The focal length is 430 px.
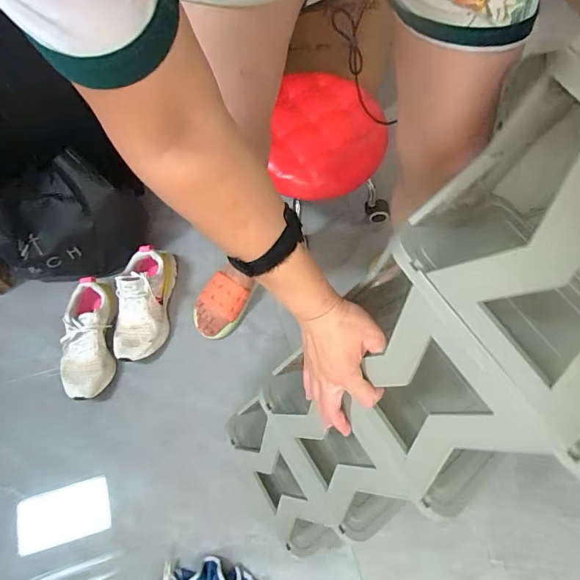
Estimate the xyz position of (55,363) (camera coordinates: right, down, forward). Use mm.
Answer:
(-586, 184, 1067)

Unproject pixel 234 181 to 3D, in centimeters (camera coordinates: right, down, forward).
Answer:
(-4.2, -8.1, 32.1)

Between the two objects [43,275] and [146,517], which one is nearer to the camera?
[146,517]

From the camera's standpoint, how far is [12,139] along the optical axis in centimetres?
78.8

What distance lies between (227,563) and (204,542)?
57 millimetres

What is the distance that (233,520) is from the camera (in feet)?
2.61

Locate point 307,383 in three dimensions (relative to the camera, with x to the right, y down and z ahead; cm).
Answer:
(2.0, 10.8, 49.4)

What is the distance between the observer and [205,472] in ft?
2.77

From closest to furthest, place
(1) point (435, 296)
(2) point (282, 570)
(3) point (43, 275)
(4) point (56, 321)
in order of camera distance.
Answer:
(1) point (435, 296) < (2) point (282, 570) < (3) point (43, 275) < (4) point (56, 321)

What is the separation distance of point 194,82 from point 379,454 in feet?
1.30

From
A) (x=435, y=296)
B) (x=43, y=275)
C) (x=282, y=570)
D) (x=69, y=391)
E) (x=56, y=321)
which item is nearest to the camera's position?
(x=435, y=296)

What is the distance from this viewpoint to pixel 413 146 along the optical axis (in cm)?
57.7

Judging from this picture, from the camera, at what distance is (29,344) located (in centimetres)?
102.9

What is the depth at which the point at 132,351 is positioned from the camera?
0.88 m

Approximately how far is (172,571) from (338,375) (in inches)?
22.36

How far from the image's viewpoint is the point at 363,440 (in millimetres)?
474

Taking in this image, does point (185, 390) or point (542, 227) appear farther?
point (185, 390)

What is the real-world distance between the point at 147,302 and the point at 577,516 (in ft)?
3.02

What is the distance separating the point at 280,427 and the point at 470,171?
1.357 feet

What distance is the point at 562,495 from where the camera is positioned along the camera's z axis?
0.79 metres

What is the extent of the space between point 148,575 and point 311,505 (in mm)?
396

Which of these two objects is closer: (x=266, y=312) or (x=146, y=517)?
(x=146, y=517)

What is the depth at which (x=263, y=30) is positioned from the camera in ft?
1.61
